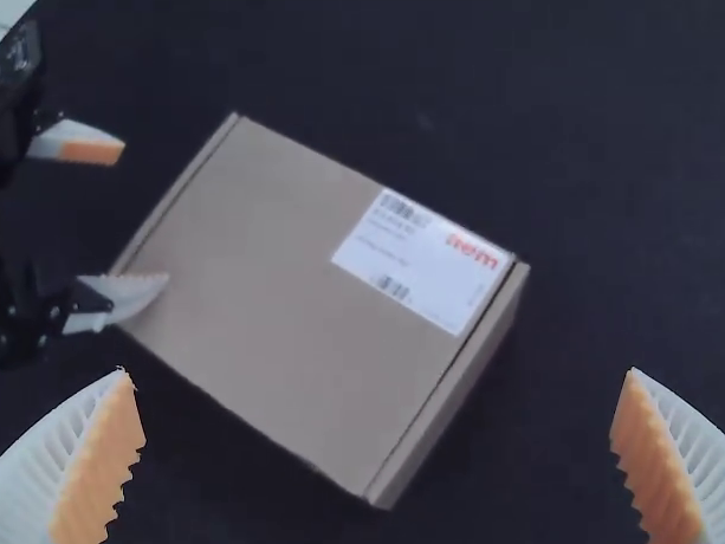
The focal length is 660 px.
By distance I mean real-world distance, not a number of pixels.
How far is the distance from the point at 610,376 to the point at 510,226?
4.46 inches

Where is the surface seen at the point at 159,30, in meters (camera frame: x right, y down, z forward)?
(-0.183, -0.219, 0.521)

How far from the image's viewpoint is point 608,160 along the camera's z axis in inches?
16.12

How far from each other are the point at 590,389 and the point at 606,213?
11.7 centimetres

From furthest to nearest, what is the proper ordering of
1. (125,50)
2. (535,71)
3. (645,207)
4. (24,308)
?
(125,50), (535,71), (645,207), (24,308)

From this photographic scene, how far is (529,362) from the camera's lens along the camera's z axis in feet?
1.19

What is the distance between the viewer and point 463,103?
1.449 feet

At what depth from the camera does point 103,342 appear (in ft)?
1.31

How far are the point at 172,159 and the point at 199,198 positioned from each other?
0.496ft

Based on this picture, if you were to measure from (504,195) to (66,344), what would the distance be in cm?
31.0

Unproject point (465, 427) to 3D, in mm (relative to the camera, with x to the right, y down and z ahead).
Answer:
(57, 86, 351)

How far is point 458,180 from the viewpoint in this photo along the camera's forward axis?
41.6 cm

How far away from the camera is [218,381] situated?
0.28m

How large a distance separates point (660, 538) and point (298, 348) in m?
0.20

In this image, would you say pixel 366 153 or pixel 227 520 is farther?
pixel 366 153

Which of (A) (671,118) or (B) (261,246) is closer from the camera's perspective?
(B) (261,246)

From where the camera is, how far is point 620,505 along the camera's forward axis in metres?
0.32

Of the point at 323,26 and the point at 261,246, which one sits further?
the point at 323,26

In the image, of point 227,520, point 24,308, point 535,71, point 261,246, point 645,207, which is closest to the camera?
point 24,308

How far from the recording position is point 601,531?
1.035 feet

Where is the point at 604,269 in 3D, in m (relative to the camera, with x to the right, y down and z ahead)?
(0.149, -0.003, 0.379)

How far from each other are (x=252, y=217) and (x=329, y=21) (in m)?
0.25

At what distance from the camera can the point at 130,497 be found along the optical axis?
35.6cm
